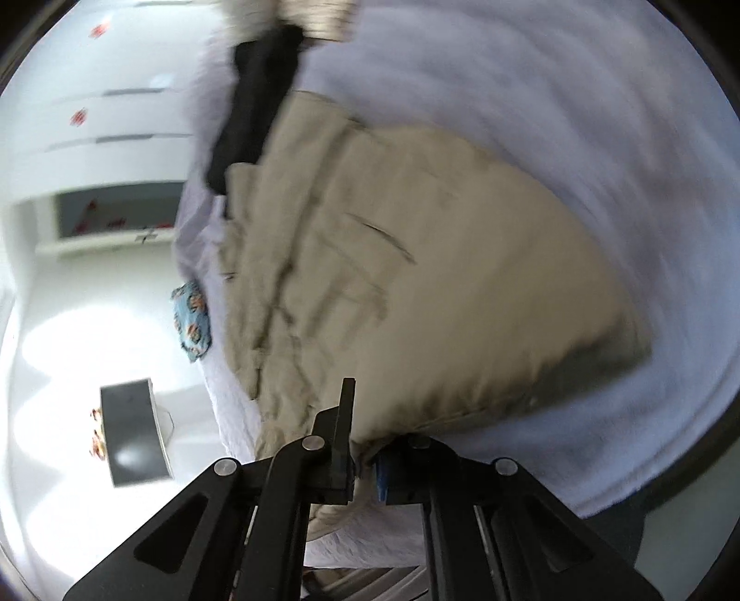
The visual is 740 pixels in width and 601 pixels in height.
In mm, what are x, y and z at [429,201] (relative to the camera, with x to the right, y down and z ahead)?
(43, -75, 173)

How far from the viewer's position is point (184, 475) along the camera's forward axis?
4.157 feet

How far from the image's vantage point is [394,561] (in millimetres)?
222

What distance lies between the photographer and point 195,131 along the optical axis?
2.198ft

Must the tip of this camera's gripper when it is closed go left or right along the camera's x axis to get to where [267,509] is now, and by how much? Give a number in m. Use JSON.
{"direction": "left", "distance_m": 0.023}

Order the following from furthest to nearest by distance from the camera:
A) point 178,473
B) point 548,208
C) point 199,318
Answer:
1. point 178,473
2. point 199,318
3. point 548,208

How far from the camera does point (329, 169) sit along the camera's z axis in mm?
259

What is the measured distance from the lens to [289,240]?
1.069 ft

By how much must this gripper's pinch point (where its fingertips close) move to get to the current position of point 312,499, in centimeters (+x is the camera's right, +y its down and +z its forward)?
(-1.5, 1.4, -6.3)

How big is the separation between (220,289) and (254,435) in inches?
16.18

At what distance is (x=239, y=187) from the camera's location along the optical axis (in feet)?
1.345

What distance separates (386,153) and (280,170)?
0.183 meters

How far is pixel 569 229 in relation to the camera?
11.1 centimetres

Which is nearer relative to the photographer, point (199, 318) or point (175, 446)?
point (199, 318)

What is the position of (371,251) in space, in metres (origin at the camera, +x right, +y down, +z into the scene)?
(0.006, -0.051, 0.219)

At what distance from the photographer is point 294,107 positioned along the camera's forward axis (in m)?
0.293

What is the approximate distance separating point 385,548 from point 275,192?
45.4 centimetres

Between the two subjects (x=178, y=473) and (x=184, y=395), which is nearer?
(x=178, y=473)

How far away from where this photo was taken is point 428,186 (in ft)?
0.573

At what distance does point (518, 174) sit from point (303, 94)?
0.305 m

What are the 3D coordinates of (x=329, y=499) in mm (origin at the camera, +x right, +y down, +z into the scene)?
(-10, 51, 67)

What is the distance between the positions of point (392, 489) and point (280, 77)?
56.1 cm

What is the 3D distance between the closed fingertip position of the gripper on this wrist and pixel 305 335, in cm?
18.1

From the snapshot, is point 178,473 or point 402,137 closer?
point 402,137

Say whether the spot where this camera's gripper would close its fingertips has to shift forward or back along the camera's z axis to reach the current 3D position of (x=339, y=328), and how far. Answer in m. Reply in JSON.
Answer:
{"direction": "forward", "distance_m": 0.121}

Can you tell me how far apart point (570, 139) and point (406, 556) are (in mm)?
371

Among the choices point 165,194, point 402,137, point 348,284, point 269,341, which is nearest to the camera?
point 402,137
